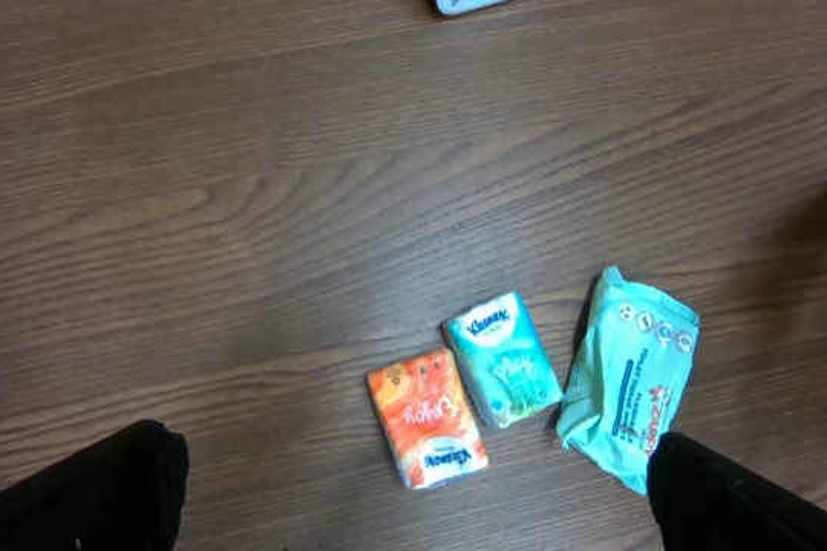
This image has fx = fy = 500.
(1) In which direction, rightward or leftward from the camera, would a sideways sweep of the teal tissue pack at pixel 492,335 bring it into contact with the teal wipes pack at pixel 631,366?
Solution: rightward
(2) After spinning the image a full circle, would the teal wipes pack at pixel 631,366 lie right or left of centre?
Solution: right
